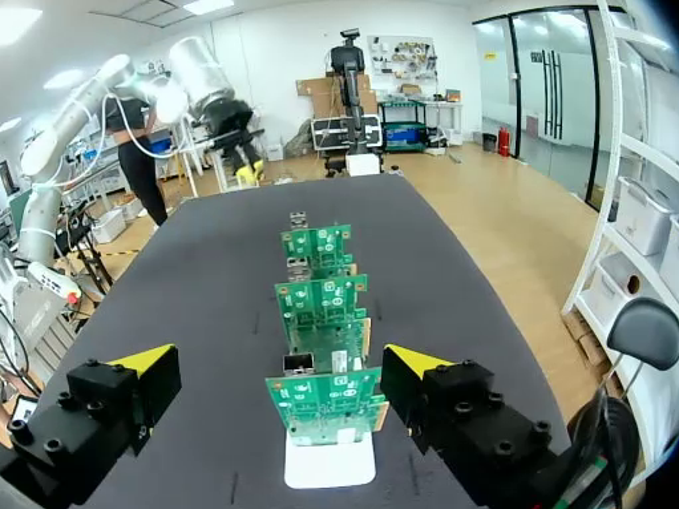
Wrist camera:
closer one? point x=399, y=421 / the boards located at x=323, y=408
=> boards located at x=323, y=408
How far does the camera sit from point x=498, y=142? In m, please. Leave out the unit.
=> 3.726
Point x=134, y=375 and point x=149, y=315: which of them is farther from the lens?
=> point x=149, y=315
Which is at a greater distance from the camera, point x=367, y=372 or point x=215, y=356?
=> point x=215, y=356
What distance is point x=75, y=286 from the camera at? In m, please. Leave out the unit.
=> 0.464
